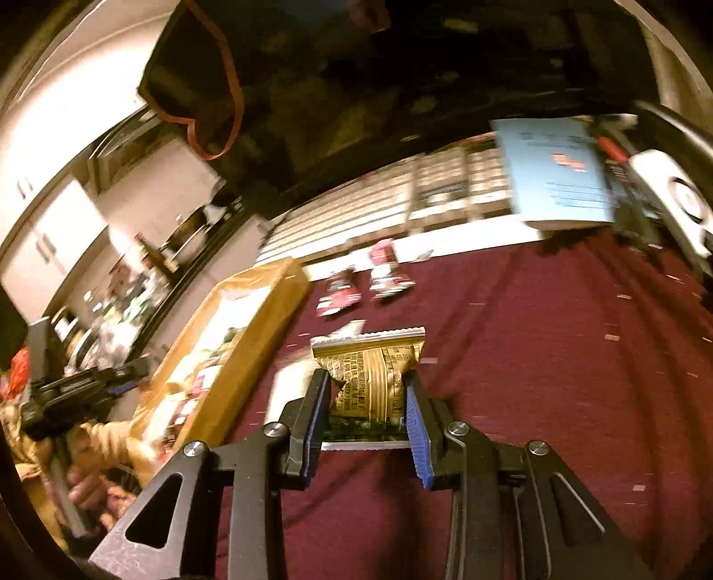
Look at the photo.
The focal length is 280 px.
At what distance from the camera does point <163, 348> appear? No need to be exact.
Maybe 34 in.
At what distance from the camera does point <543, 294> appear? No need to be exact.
Maybe 6 in.
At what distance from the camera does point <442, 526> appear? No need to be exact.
Maybe 4 in.
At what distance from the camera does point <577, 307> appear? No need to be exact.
Maybe 5 in.
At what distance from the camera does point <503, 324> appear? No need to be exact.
Maybe 6 in.
